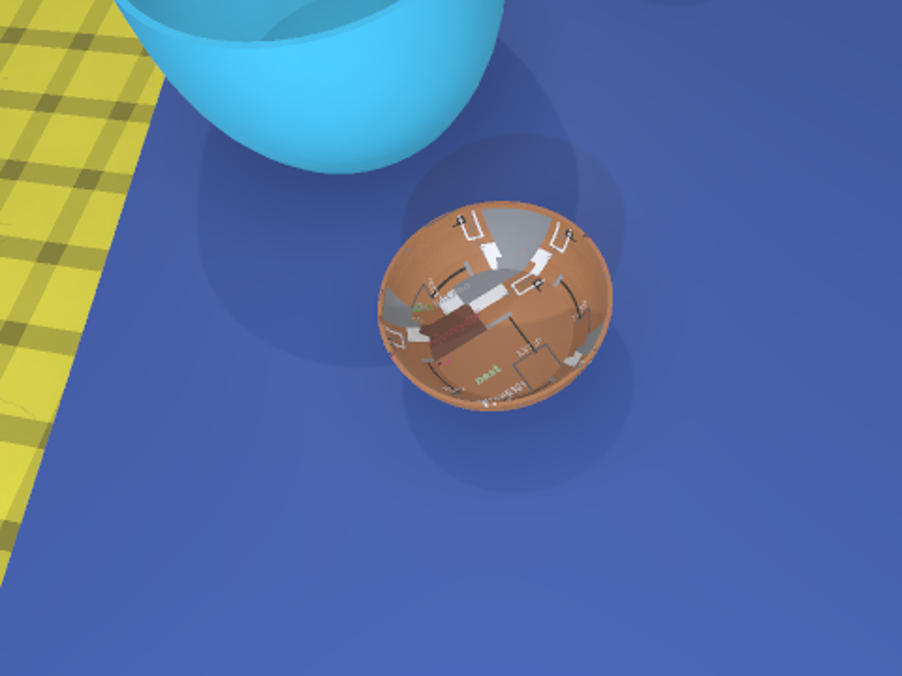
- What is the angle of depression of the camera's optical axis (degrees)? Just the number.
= 61
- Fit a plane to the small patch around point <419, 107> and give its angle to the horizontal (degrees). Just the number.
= 78
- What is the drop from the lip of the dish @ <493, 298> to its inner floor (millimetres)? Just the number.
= 25
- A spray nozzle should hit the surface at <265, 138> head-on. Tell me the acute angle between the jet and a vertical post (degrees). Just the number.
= 78
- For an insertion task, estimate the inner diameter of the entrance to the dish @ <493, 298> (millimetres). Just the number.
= 81
